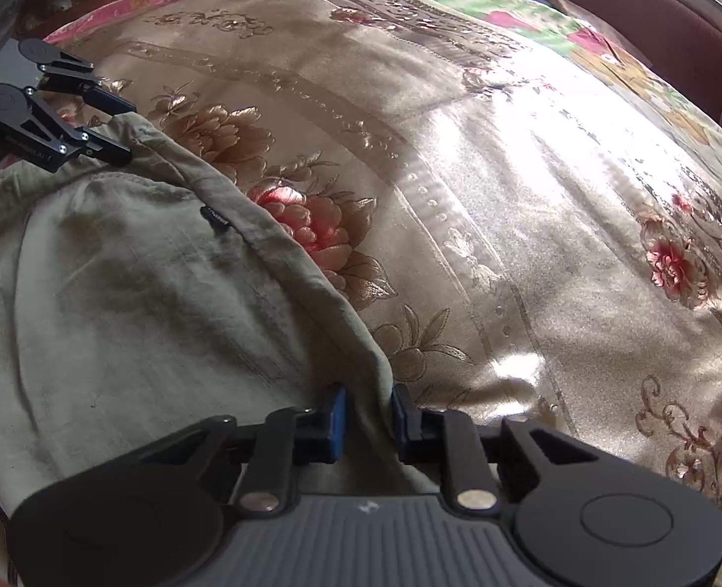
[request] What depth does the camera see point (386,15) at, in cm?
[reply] 39cm
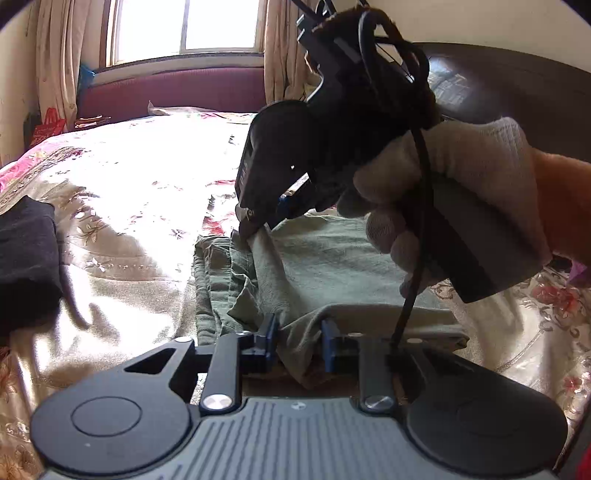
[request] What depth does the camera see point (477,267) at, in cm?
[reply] 10cm
